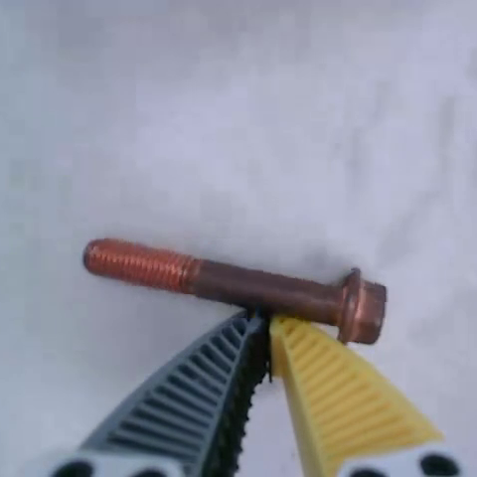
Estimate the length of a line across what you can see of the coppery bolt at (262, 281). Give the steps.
True size ~ 7.5 cm
Endpoints: (103, 238), (384, 315)
Size in pixels = sqrt((384 - 103)**2 + (315 - 238)**2) = 291 px
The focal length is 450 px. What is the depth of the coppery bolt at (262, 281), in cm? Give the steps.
Distance = focal length * true size / size in pixels = 450 * 7.5 / 291 = 11.6 cm
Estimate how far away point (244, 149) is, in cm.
10.8
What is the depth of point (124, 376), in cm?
13.2
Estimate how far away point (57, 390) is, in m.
0.134
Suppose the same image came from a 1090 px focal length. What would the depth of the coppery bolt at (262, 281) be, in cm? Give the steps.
Distance = focal length * true size / size in pixels = 1090 * 7.5 / 291 = 28.1 cm
